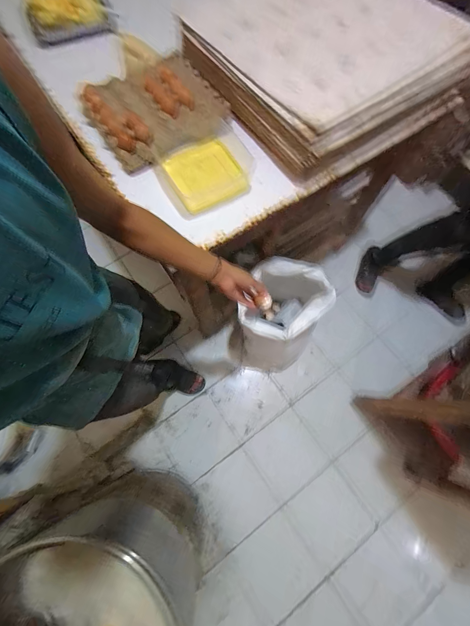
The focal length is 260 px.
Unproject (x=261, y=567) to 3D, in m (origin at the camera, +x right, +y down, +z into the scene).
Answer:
(0.115, 1.091, 1.093)

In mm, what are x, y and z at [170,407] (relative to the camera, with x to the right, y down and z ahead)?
(-313, 459, 1238)

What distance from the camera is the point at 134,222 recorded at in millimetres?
422

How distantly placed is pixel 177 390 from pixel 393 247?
133.1 cm

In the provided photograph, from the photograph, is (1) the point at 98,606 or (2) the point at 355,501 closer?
(1) the point at 98,606

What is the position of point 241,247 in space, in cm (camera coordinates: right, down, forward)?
(2.3, -22.5, 87.4)

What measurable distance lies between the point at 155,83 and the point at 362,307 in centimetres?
128.5

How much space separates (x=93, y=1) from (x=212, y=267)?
0.985 m

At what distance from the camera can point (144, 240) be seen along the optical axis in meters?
0.436

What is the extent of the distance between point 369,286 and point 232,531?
51.77 inches

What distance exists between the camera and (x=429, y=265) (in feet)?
4.100

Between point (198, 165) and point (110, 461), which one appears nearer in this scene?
point (198, 165)

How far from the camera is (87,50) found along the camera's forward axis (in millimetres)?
824

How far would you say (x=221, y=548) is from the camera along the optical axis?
3.489ft

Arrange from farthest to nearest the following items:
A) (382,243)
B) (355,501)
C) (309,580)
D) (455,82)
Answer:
(382,243) > (355,501) > (309,580) > (455,82)

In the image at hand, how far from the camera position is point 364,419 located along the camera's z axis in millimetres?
1180

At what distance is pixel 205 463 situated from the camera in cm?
115.2

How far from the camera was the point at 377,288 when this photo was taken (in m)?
1.367

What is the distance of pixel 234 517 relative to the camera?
1.065 meters

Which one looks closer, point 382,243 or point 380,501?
point 380,501

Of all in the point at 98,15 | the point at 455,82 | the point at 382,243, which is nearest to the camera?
the point at 455,82

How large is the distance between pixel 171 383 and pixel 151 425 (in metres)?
0.215

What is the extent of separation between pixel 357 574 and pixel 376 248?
152.7cm
